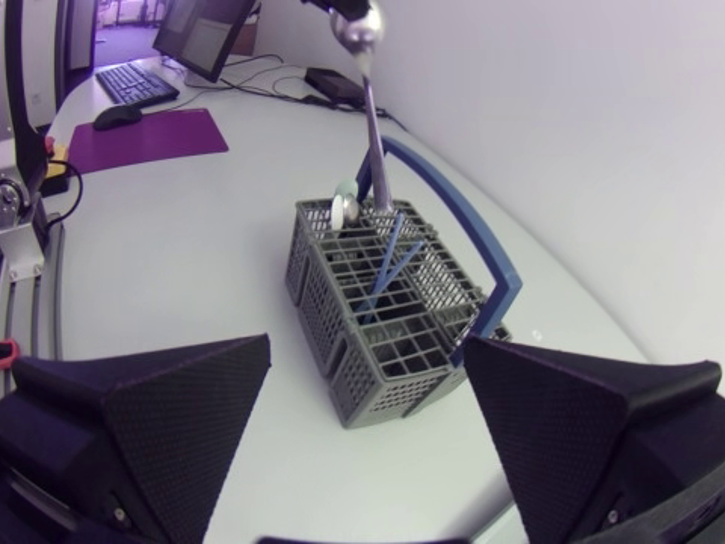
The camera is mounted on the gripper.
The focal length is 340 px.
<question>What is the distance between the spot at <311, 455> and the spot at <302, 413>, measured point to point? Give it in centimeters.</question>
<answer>~4.5 cm</answer>
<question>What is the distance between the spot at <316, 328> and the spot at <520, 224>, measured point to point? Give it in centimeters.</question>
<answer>~62.2 cm</answer>
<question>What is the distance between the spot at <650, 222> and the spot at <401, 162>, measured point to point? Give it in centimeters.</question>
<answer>~58.9 cm</answer>
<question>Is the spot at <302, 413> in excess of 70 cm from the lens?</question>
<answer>no</answer>
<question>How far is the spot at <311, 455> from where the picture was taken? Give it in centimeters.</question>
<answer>~28.8 cm</answer>
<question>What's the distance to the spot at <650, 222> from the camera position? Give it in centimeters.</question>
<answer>~50.4 cm</answer>
